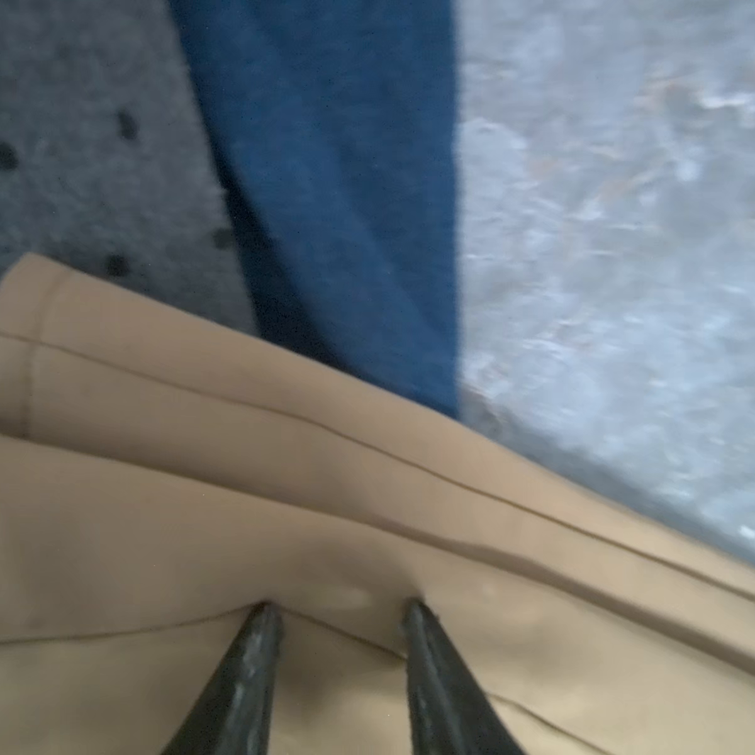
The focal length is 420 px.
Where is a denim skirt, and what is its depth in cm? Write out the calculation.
Location: (339, 195)
Opposite edges: (226, 209), (457, 208)
Size in the image = √((457 - 226)² + (209 - 208)²) = 231 px
Actual size ≈ 5.7 cm
Depth = focal length · actual size / size in the image = 420 · 5.7 / 231 = 10.4 cm
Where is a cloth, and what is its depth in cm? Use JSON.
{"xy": [195, 523], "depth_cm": 9.7}
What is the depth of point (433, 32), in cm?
9.8
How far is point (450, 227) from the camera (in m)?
0.105
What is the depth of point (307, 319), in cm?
10.8
